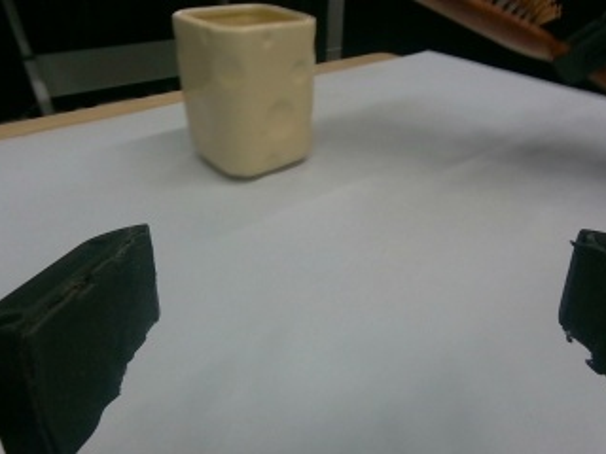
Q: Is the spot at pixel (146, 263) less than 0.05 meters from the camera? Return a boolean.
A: false
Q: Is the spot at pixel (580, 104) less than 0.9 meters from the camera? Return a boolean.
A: true
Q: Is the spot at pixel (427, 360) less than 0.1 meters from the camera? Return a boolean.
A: false
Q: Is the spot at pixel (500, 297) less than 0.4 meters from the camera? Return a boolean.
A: true
